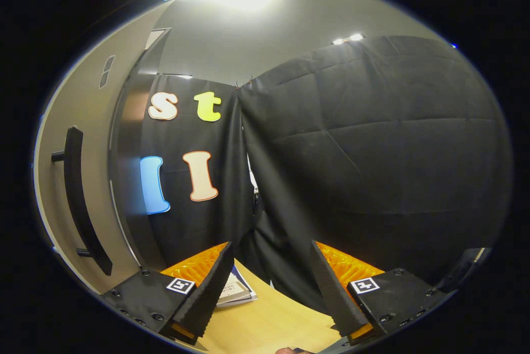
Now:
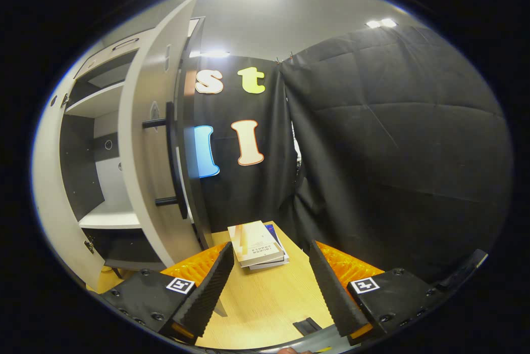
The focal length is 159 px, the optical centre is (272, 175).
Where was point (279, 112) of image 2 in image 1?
[234, 142]
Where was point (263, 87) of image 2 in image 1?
[218, 115]
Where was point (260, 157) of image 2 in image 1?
[214, 192]
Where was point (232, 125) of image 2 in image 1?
[184, 156]
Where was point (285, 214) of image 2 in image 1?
[246, 249]
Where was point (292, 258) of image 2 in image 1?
[260, 294]
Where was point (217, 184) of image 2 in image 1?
[168, 221]
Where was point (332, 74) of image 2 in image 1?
[290, 99]
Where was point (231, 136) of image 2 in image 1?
[182, 169]
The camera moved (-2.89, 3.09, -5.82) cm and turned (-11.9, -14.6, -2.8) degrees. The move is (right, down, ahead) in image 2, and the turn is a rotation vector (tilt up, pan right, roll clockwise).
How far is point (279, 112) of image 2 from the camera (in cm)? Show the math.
In image 1: (234, 142)
Lens distortion: too large to triangulate
Estimated depth ~ 98.5 cm
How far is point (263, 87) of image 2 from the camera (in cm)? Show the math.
In image 1: (218, 115)
Lens distortion: too large to triangulate
Estimated depth ~ 94.5 cm
